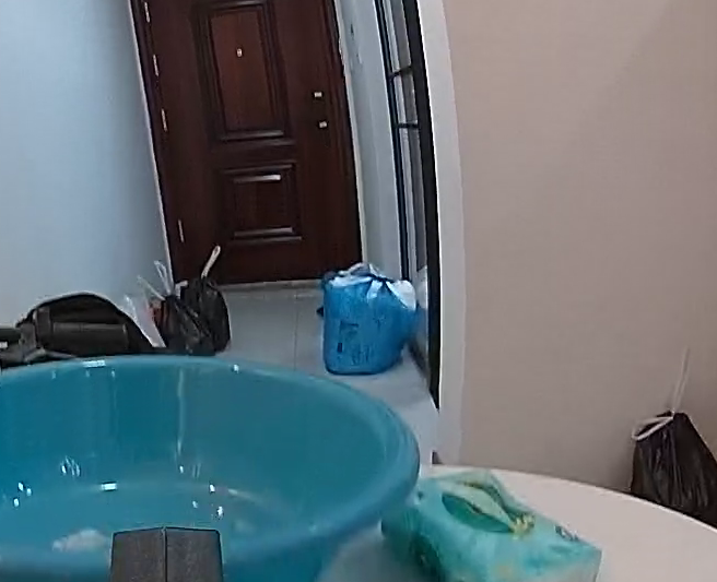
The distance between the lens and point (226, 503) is 46 cm.
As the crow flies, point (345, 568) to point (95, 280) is 251 cm.
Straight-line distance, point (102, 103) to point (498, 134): 220 cm.
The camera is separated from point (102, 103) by 299 cm.
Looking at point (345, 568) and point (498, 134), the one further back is point (498, 134).
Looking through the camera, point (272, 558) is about 24 cm away.
